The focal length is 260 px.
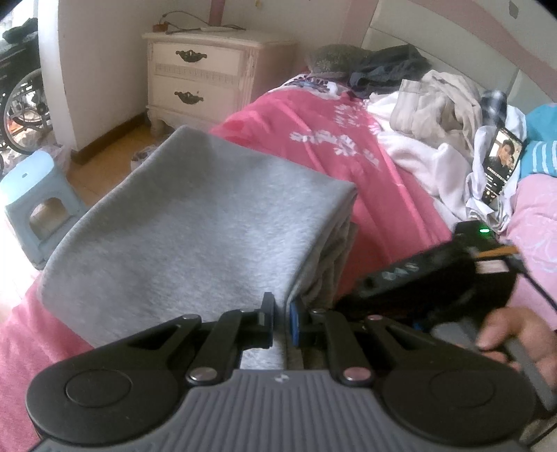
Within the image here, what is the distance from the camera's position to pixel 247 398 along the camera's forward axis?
5.2 cm

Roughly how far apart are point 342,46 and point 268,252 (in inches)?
34.09

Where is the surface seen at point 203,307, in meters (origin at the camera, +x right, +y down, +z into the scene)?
(-0.056, 0.047, 0.175)

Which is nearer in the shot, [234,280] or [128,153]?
[234,280]

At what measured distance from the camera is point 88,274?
6.23 inches

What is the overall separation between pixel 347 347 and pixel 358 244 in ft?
0.772

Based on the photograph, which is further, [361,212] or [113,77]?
[113,77]

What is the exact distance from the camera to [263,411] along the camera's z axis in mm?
48

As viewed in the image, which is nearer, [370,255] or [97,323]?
[97,323]

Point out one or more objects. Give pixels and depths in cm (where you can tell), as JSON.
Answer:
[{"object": "pale blue stool", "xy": [35, 201]}, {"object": "folded grey garment", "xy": [195, 222], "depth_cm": 21.4}, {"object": "cream nightstand", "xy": [198, 73], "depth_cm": 80.1}, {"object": "lit phone", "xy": [501, 166], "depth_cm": 36.2}, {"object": "pink bedcover", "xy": [383, 194], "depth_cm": 37.4}]

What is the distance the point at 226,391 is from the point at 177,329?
36 mm

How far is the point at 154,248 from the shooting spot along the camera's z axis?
7.51 inches

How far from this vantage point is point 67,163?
78.1cm

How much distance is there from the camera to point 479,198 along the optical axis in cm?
37.4

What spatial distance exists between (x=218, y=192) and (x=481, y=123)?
20.01 inches

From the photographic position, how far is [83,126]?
0.840 m

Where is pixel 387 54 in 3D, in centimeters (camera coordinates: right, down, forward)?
(34.7, -61.5, 65.1)

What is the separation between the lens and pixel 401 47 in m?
0.640
